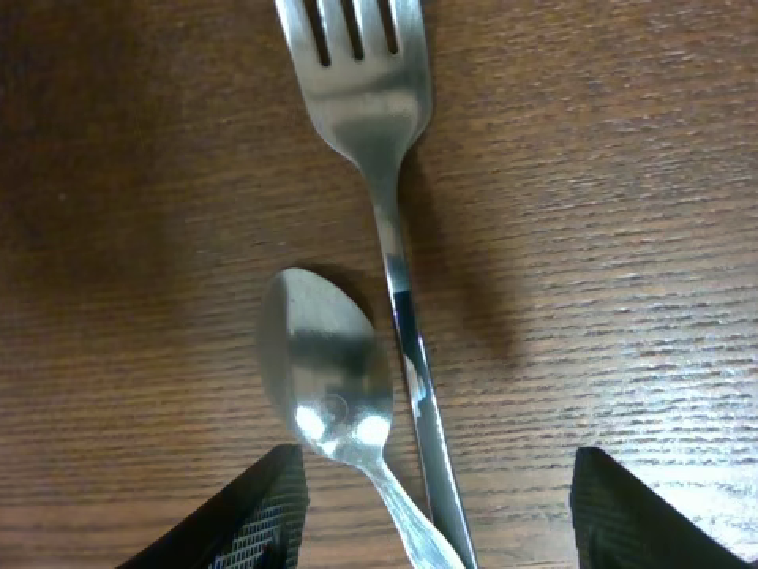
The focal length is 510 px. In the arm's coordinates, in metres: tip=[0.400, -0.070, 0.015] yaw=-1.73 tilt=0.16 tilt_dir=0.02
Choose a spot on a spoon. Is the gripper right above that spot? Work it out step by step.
Spoon: pixel (327, 381)
Going straight down, the gripper lands at: (435, 406)
Error right in the picture ≈ -0.024 m
Error up in the picture ≈ 0.006 m
Picture right, in the arm's axes = (cos(yaw), sin(yaw)) = (cos(-1.73), sin(-1.73)) = (-0.159, -0.987)
Picture up, in the arm's axes = (-sin(yaw), cos(yaw)) = (0.987, -0.159)
Move = error right * picture right + error up * picture up = -0.024 * (-0.159, -0.987) + 0.006 * (0.987, -0.159) = (0.010, 0.023) m
Goal = tip + move = (0.400, -0.070) + (0.010, 0.023) = (0.410, -0.047) m
Distance to move = sqrt(0.010^2 + 0.023^2) = 0.025 m
Lined up (within 0.02 m)? 0.025 >= 0.02, so no
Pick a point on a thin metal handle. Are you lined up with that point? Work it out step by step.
Thin metal handle: pixel (439, 474)
Going straight down, the gripper lands at: (435, 406)
Error right in the picture ≈ 0.002 m
Error up in the picture ≈ -0.018 m
Picture right, in the arm's axes = (cos(yaw), sin(yaw)) = (cos(-1.73), sin(-1.73)) = (-0.159, -0.987)
Picture up, in the arm's axes = (-sin(yaw), cos(yaw)) = (0.987, -0.159)
Move = error right * picture right + error up * picture up = 0.002 * (-0.159, -0.987) + (-0.018) * (0.987, -0.159) = (-0.018, 0.001) m
Goal = tip + move = (0.400, -0.070) + (-0.018, 0.001) = (0.382, -0.069) m
Distance to move = sqrt((-0.018)^2 + 0.001^2) = 0.018 m
Lined up (within 0.02 m)? 0.018 < 0.02, so yes
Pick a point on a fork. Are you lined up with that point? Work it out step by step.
Fork: pixel (365, 94)
Going straight down, the gripper lands at: (435, 406)
Error right in the picture ≈ -0.014 m
Error up in the picture ≈ 0.068 m
Picture right, in the arm's axes = (cos(yaw), sin(yaw)) = (cos(-1.73), sin(-1.73)) = (-0.159, -0.987)
Picture up, in the arm's axes = (-sin(yaw), cos(yaw)) = (0.987, -0.159)
Move = error right * picture right + error up * picture up = -0.014 * (-0.159, -0.987) + 0.068 * (0.987, -0.159) = (0.069, 0.003) m
Goal = tip + move = (0.400, -0.070) + (0.069, 0.003) = (0.469, -0.067) m
Distance to move = sqrt(0.069^2 + 0.003^2) = 0.069 m
Lined up (within 0.02 m)? 0.069 >= 0.02, so no
